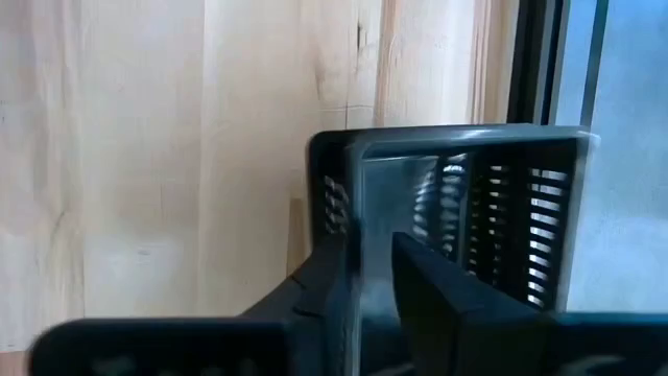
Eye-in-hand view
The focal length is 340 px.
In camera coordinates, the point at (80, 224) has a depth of 14.5 centimetres.
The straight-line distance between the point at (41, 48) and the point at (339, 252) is 14.5 centimetres.
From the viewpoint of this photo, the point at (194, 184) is 16.0 centimetres away.
